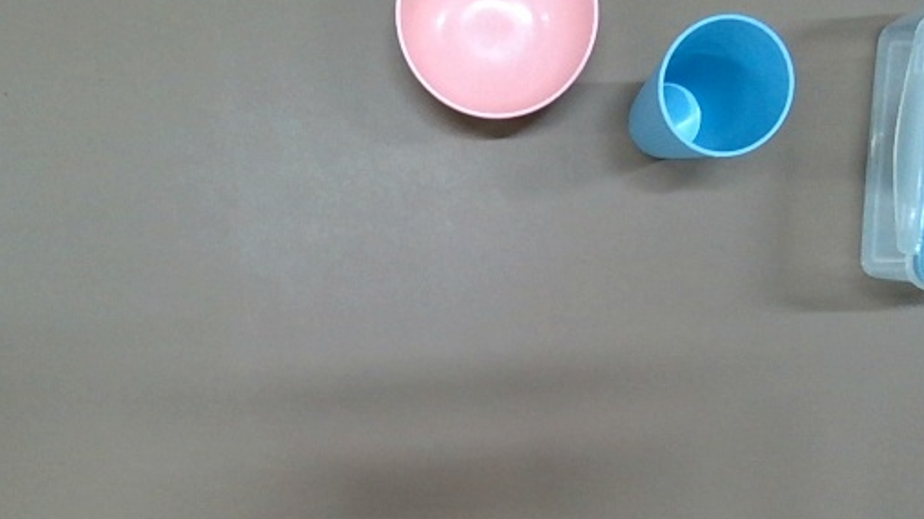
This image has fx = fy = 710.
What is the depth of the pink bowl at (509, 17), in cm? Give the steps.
True size ≈ 13.8 cm
Endpoints: (396, 17), (596, 17)
Apparent size = 596 - 396 = 200 px
Depth = focal length · true size / apparent size = 710 · 13.8 / 200 = 49.0 cm
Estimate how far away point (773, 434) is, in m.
0.566
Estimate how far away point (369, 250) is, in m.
0.542
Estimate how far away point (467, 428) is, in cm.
56.1
